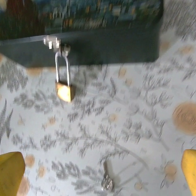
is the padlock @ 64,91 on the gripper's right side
No
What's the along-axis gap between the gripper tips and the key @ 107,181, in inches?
2.7
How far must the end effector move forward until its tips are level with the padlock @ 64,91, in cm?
14.5
